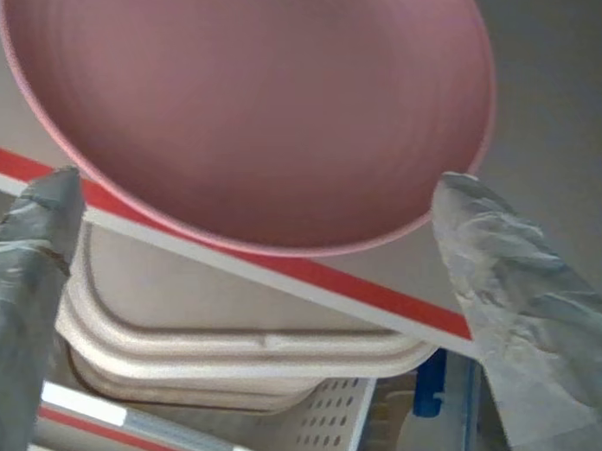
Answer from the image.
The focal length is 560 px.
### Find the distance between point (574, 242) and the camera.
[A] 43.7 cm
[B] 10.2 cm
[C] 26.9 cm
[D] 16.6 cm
[C] 26.9 cm

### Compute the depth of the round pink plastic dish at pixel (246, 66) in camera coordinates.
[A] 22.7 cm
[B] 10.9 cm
[A] 22.7 cm

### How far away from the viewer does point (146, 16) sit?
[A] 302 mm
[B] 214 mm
[B] 214 mm

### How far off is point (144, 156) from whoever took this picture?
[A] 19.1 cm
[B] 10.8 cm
[A] 19.1 cm

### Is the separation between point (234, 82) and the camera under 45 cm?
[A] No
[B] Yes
[B] Yes

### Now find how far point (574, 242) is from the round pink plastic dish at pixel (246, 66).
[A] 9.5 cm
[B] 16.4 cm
[B] 16.4 cm

